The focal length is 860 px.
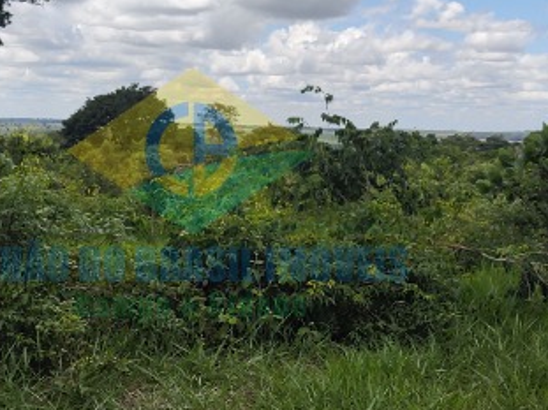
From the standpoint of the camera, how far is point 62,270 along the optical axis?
13.8ft

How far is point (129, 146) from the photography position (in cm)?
639

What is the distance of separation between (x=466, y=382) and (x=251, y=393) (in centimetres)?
101

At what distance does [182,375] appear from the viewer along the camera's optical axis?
404 centimetres

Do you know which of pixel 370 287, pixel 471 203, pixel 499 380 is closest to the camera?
pixel 499 380

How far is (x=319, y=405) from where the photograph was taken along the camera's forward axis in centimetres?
369

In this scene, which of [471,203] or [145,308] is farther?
[471,203]

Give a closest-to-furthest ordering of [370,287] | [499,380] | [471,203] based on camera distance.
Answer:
[499,380], [370,287], [471,203]

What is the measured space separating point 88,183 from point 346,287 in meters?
3.01

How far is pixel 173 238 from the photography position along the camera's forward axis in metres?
4.68

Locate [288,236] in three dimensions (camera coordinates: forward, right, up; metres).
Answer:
(4.79, 0.07, -0.18)

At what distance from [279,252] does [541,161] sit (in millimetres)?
2031

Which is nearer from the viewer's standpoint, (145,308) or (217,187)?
(145,308)

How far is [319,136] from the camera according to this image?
609cm

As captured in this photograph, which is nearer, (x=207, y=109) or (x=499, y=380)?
(x=499, y=380)

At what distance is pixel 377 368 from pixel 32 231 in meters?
1.76

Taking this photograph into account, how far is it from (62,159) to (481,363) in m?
3.74

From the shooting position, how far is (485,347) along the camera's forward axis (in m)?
4.46

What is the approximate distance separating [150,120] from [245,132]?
27.4 inches

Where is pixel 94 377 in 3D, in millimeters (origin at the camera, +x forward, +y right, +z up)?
(3954, -844, -809)

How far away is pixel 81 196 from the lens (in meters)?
5.32

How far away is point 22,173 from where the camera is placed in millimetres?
4303

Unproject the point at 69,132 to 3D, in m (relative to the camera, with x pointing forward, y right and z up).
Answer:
(10.71, -2.61, 0.92)
